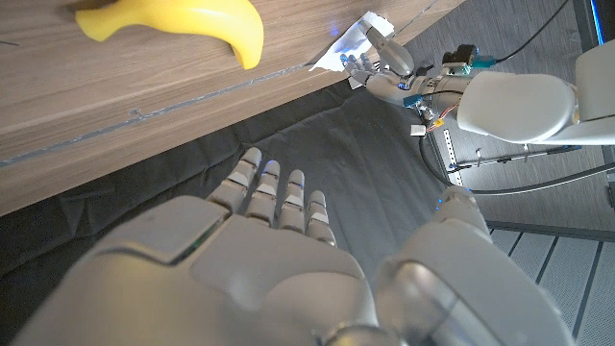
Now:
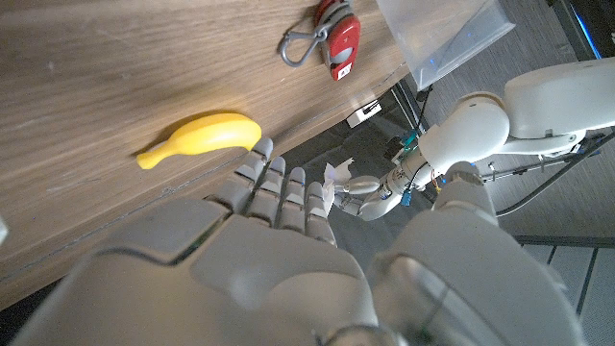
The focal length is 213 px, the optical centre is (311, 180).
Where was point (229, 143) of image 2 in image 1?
[216, 30]
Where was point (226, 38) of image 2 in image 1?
out of view
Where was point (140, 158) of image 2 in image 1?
[82, 16]
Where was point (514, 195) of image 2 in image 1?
[494, 181]
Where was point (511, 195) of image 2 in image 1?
[491, 181]
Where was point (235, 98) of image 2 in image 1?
out of view
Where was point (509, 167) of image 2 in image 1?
[495, 155]
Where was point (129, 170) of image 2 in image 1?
[68, 46]
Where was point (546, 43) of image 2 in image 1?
[555, 28]
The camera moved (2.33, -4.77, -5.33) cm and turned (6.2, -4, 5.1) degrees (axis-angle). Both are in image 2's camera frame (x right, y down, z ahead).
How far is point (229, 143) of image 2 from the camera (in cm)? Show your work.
In image 1: (216, 30)
Lens distortion: small, but non-square pixels can throw off triangulation
Depth ≈ 24.1 cm
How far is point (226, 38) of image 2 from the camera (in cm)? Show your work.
In image 1: out of view, so can't triangulate
Depth ≈ 14.8 cm
